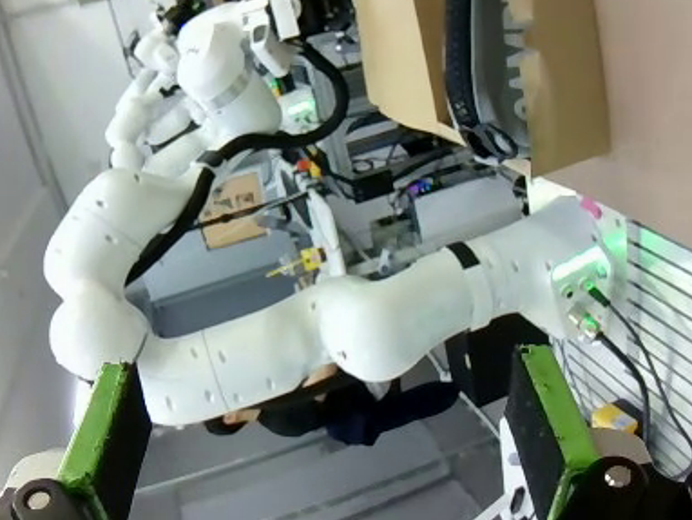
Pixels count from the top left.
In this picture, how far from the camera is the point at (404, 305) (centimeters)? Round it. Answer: 78
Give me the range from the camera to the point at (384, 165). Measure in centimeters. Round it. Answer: 256
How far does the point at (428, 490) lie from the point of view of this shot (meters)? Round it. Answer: 4.39
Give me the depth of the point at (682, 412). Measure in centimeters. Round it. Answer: 77
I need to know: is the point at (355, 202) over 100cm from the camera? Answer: Yes
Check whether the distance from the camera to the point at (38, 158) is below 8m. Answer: Yes
